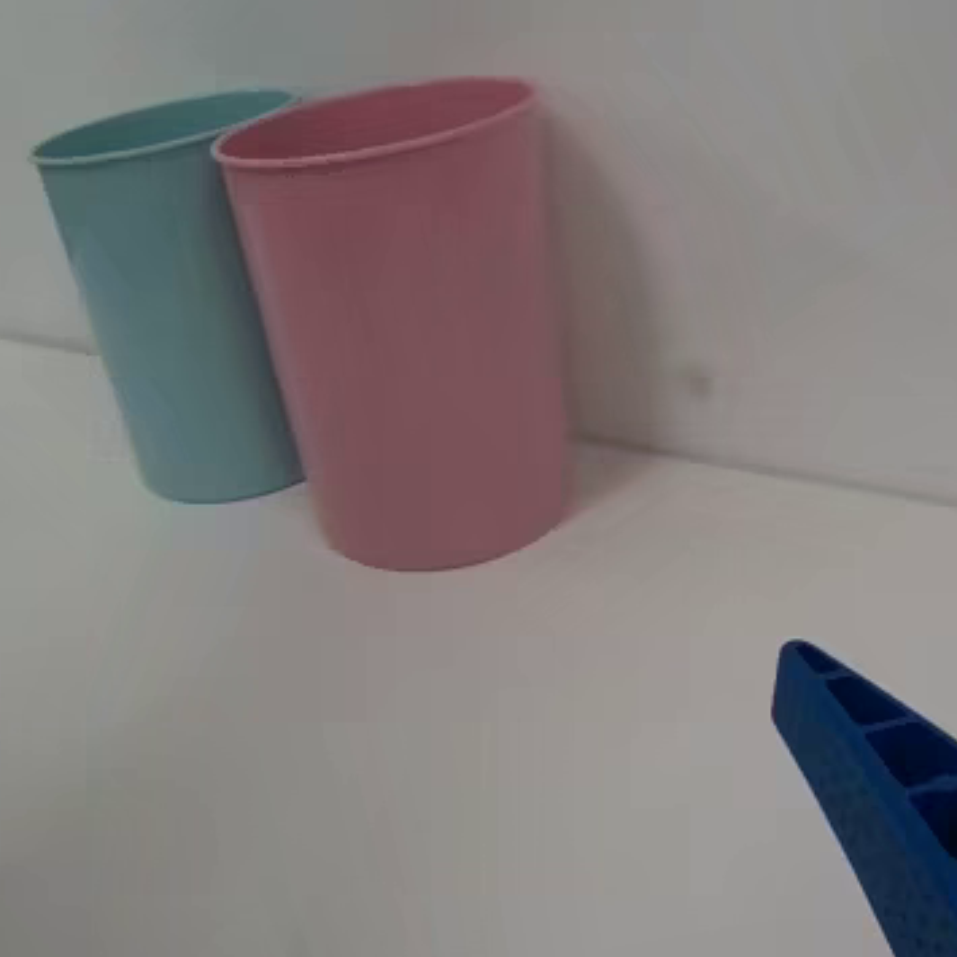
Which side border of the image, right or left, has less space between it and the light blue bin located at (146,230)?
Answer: left
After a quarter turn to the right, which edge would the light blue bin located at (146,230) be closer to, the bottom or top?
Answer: top
